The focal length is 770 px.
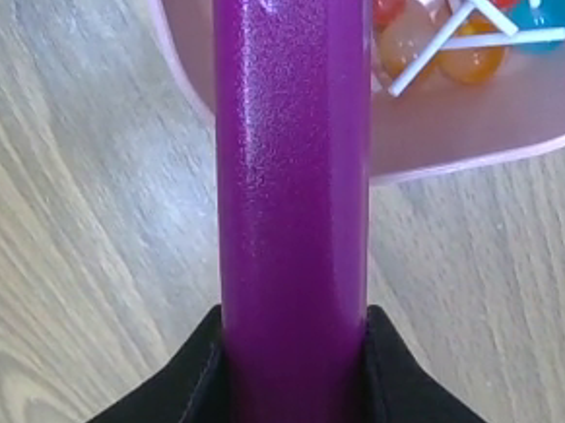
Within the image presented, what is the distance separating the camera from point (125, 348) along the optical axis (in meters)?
0.24

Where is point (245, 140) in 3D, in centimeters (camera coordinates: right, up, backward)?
(-0.5, 1.0, -10.9)

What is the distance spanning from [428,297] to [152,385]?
0.13 meters

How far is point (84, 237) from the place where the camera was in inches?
8.47

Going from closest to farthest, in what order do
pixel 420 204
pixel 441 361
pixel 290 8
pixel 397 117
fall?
pixel 290 8 < pixel 397 117 < pixel 420 204 < pixel 441 361

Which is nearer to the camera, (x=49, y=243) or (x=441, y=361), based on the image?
(x=49, y=243)

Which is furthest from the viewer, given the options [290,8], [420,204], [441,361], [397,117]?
[441,361]

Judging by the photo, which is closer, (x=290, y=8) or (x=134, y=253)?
(x=290, y=8)

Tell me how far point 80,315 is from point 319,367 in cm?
13.0

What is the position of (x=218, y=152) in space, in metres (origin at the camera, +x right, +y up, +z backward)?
(-0.009, 0.009, -0.114)

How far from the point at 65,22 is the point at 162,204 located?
0.175 feet

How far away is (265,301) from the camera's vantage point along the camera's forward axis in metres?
0.12

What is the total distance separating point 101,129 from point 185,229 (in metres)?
0.04

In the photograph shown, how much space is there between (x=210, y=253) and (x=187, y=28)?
8.3 cm

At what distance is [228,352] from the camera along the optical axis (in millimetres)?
120

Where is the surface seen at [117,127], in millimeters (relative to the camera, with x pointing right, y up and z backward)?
(-42, 21, -198)

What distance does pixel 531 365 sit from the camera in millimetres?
238

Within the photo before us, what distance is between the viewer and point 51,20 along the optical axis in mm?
183

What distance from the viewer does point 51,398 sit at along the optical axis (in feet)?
0.81

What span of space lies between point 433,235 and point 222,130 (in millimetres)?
115

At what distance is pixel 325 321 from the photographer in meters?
0.12

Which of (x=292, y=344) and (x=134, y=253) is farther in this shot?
(x=134, y=253)

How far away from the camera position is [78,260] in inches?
8.62
